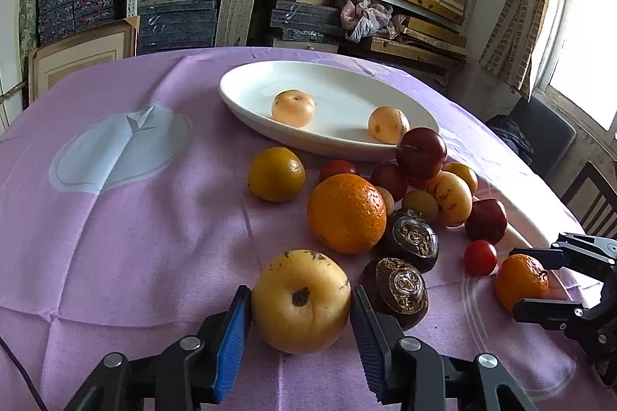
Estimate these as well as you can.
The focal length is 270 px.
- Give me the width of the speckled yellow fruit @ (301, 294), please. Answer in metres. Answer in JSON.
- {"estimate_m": 0.041}
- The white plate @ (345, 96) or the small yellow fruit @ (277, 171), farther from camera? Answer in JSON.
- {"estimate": "white plate"}
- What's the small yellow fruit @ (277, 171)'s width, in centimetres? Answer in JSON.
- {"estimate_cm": 3.8}
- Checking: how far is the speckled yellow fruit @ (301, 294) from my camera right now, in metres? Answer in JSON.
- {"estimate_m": 0.103}
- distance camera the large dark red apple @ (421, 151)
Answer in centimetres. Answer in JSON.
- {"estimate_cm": 17.3}
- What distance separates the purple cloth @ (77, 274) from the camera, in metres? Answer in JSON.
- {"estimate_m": 0.120}
